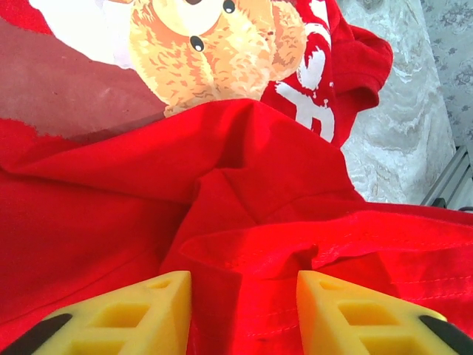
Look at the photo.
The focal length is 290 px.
Quick one: fingertip distance to the red cloth at (x=224, y=191) in inches? Roughly is fine. Number only.
Answer: 2
